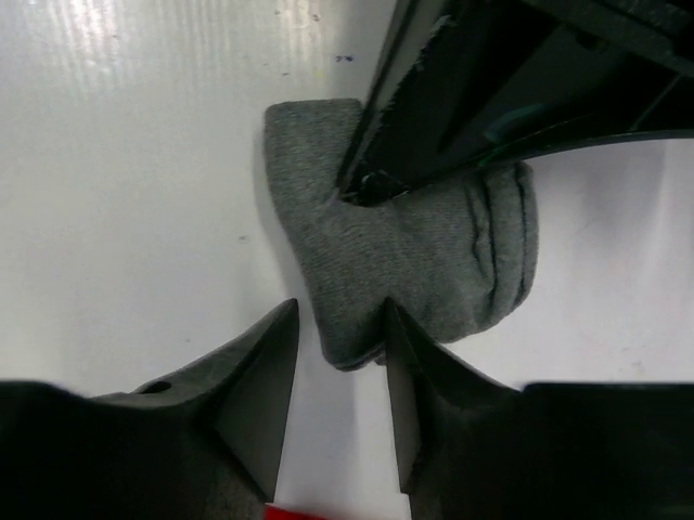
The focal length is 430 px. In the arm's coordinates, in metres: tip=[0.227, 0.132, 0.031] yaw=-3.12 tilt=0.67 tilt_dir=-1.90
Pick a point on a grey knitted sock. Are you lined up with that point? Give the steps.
Grey knitted sock: at (449, 249)
Going straight down, the gripper lands at: (340, 310)
Error right in the picture ≈ 0.045 m
Error up in the picture ≈ 0.017 m
Picture right, in the arm's axes = (cos(yaw), sin(yaw)) = (cos(-3.12), sin(-3.12)) = (-1.000, -0.022)
Picture up, in the arm's axes = (-sin(yaw), cos(yaw)) = (0.022, -1.000)
Move = error right * picture right + error up * picture up = 0.045 * (-1.000, -0.022) + 0.017 * (0.022, -1.000) = (-0.045, -0.018) m
New position = tip + move = (0.227, 0.132) + (-0.045, -0.018) = (0.182, 0.114) m
Length of the move = sqrt((-0.045)^2 + (-0.018)^2) = 0.048 m
Lined up (within 0.02 m)? 0.048 >= 0.02, so no
